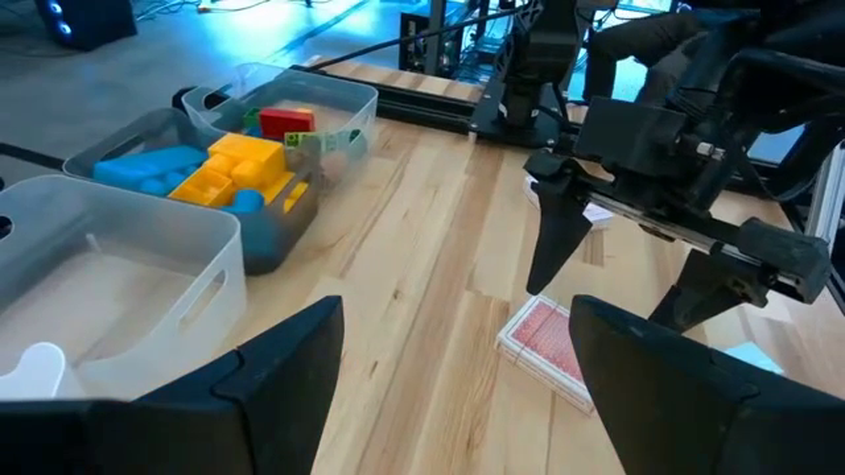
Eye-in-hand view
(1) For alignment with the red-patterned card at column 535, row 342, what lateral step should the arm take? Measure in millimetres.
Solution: 78 mm right
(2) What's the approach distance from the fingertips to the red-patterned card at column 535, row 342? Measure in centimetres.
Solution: Roughly 19.9 cm
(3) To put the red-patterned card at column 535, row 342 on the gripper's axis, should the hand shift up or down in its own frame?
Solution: Down
